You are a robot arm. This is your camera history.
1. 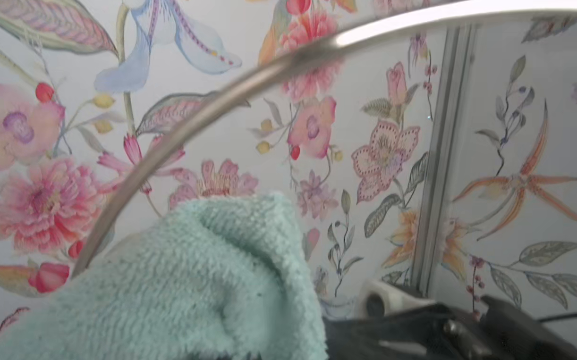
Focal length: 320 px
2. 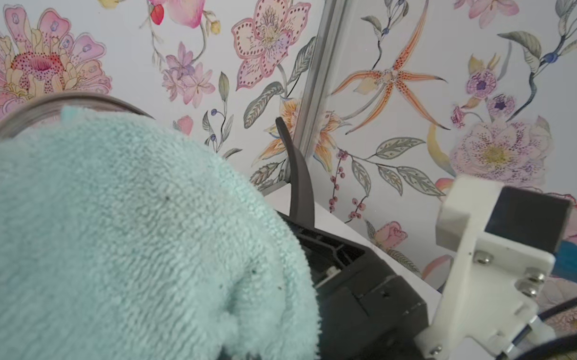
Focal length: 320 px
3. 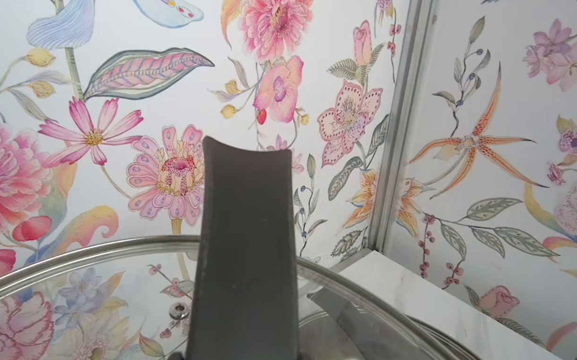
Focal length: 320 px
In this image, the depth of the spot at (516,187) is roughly 614 mm.
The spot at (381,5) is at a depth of 593 mm.
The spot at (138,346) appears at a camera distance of 456 mm.
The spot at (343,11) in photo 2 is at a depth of 605 mm.
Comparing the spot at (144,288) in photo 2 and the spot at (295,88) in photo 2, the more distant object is the spot at (295,88) in photo 2.
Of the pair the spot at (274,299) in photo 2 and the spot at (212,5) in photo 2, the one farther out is the spot at (212,5) in photo 2.
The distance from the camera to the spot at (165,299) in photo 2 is 76 mm.
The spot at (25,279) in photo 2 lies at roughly 63 mm from the camera.
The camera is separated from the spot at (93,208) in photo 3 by 358 mm.
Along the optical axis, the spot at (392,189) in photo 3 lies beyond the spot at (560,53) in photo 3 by 231 mm.
